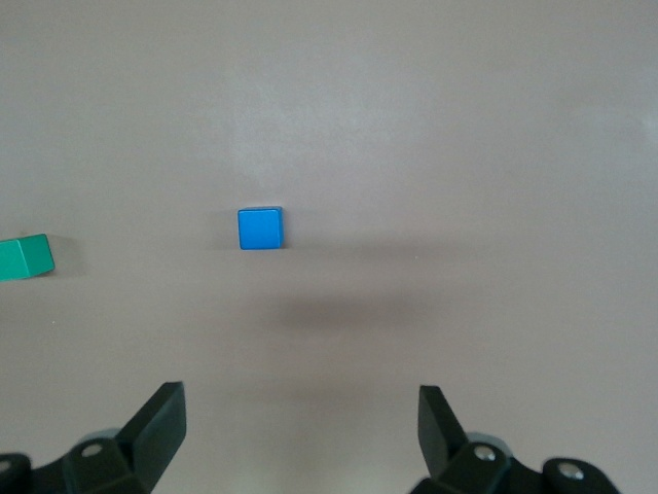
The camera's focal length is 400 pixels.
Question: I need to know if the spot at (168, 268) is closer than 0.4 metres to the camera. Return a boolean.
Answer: False

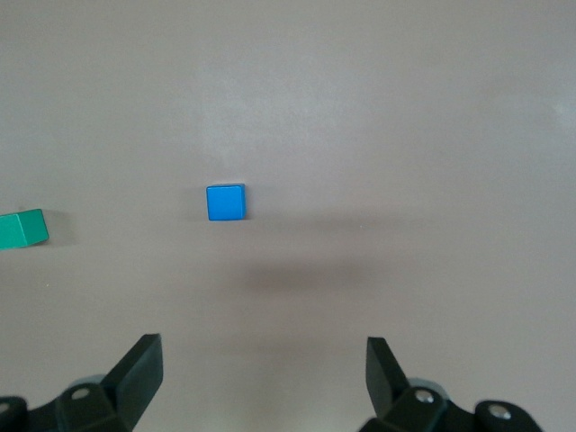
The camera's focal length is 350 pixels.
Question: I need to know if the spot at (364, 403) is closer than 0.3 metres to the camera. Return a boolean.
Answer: False

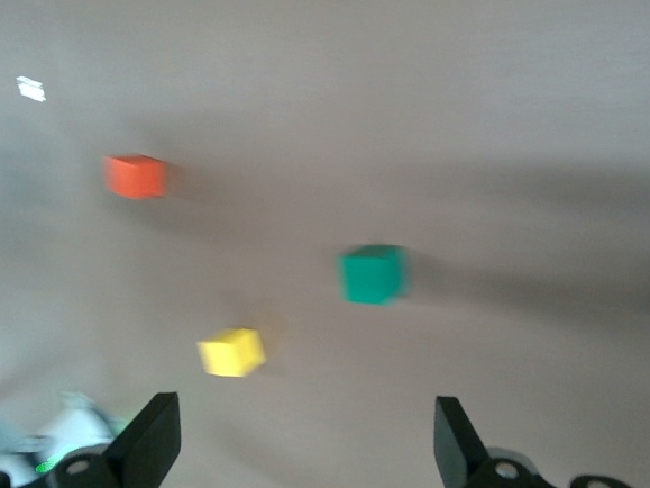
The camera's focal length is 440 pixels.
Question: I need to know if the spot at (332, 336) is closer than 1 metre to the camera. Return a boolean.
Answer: True

